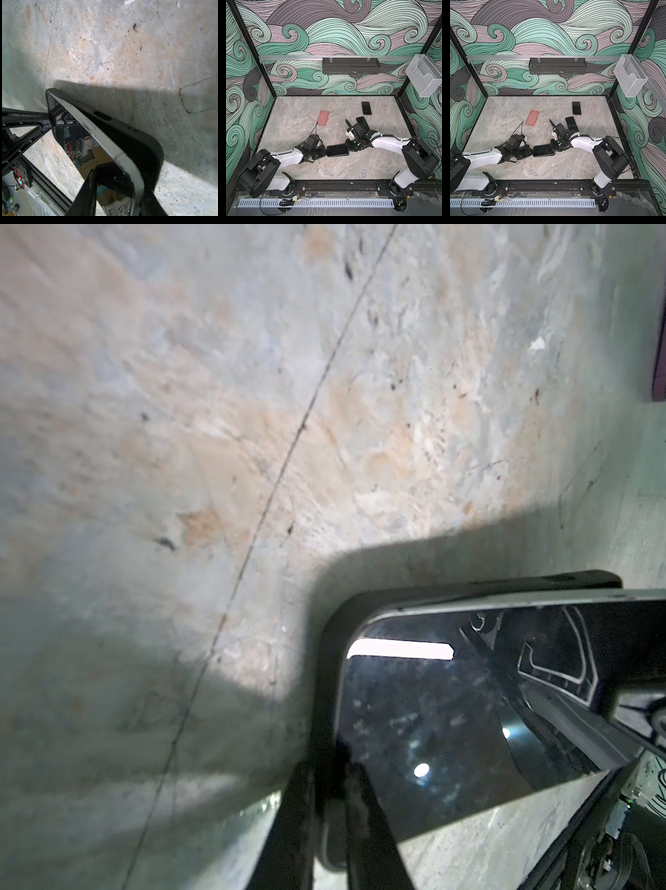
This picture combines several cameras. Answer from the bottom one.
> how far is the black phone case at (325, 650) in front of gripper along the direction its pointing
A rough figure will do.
I'd say 1 centimetre.
